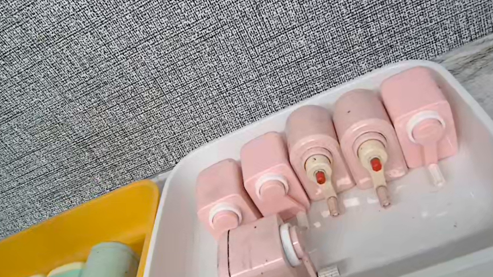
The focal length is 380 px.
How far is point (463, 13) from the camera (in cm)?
54.1
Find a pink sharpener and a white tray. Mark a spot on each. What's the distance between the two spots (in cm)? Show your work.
Pink sharpener: pixel (416, 103), depth ≈ 37.5 cm
White tray: pixel (416, 253), depth ≈ 35.6 cm
Offset across the image ≈ 13.2 cm
Depth offset = 37.5 − 35.6 = 1.9 cm
Total distance = √(offset across the image² + depth offset²) = √(13.2² + 1.9²) = 13.3 cm
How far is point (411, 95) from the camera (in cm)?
38.4
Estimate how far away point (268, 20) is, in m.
0.553
